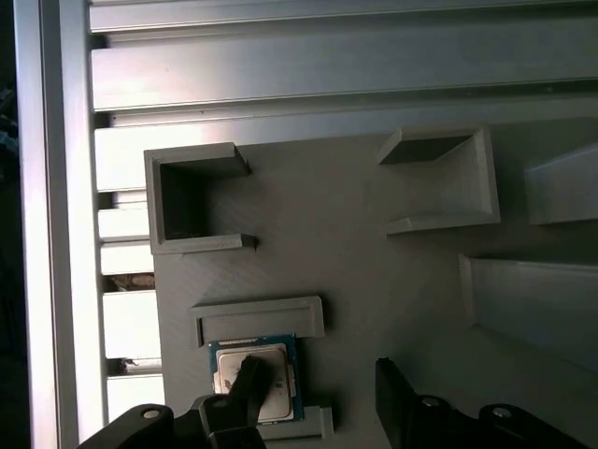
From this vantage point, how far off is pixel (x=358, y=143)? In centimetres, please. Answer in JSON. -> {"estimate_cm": 17.3}
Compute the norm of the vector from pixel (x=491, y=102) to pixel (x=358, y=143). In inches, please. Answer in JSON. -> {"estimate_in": 2.8}
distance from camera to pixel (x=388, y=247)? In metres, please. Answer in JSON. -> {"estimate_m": 0.170}
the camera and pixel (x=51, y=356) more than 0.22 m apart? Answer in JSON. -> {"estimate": false}
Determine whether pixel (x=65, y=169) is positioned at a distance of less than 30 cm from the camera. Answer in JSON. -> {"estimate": true}
